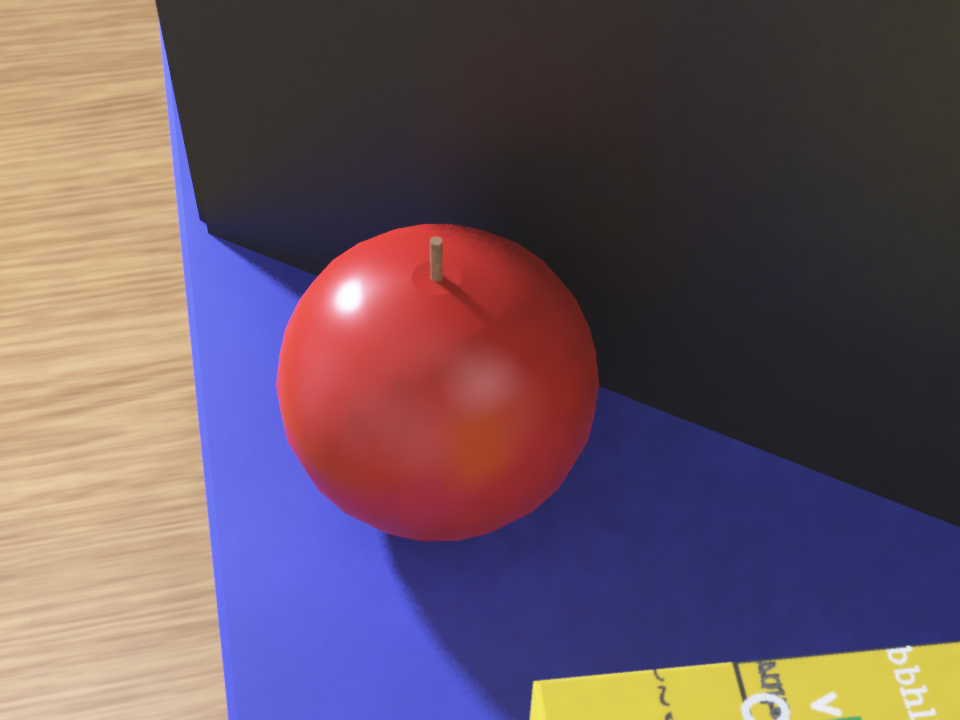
Q: distance from camera to point (334,281)? Use inches. Roughly is fine.
A: ~11 inches
Q: distance from camera to point (578,240)? Use inches. Roughly is fine.
A: ~12 inches
Q: distance from camera to point (584,6)? Use inches. Roughly is fine.
A: ~10 inches
Q: distance from camera to point (415,434)? Use inches. Roughly is fine.
A: ~10 inches
Q: distance from camera to point (621,141)? Use inches. Roughly is fine.
A: ~11 inches
Q: distance from camera to point (379,343)? Use inches. Roughly is fine.
A: ~10 inches
Q: Please report the distance between the lens and point (395,191). Use inches. Roughly is fine.
A: ~12 inches
Q: Compute the norm of the vector from point (621,141) to point (415,434). Use inches. Roughly is fine.
A: ~3 inches
